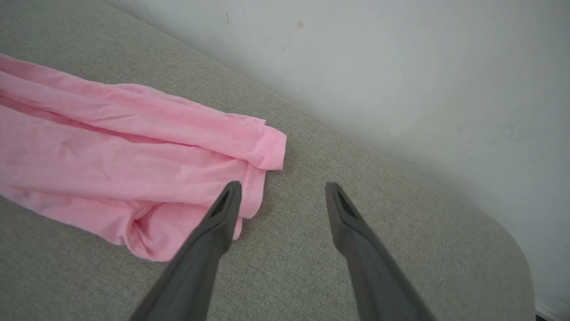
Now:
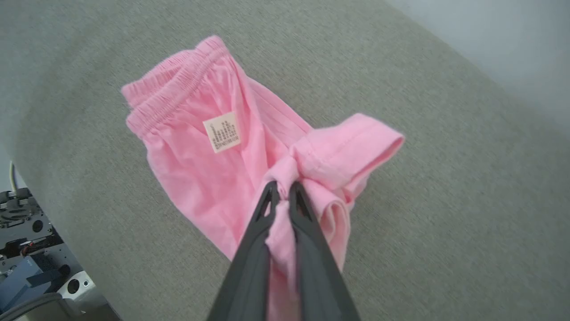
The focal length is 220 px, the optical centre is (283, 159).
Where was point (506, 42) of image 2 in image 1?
[370, 110]
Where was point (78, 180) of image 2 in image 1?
out of view
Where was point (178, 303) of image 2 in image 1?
out of view
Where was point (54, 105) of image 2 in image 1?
out of view
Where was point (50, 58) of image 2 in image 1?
out of view
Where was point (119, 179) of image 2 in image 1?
out of view
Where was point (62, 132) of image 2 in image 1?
out of view
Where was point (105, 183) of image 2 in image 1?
out of view
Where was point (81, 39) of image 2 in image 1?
out of view
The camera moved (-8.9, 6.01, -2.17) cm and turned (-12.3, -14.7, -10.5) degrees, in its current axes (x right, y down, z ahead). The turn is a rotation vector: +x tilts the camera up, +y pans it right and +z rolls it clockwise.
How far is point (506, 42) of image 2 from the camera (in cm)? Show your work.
Same point in image 1: (370, 110)
Lens distortion: too large to triangulate
Depth by eye ≈ 30.8 cm
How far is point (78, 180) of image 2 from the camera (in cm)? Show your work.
Same point in image 1: out of view, so can't triangulate
Depth by eye ≈ 23.2 cm
